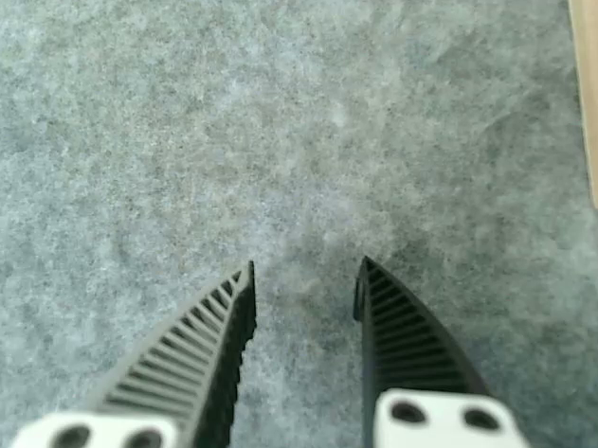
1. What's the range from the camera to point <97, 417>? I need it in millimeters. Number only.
71
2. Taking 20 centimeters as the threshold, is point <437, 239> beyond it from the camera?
no
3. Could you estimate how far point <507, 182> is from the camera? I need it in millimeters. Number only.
129
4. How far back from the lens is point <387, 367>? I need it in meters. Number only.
0.09
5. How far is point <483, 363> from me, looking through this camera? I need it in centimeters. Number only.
12
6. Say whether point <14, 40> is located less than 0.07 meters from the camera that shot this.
no
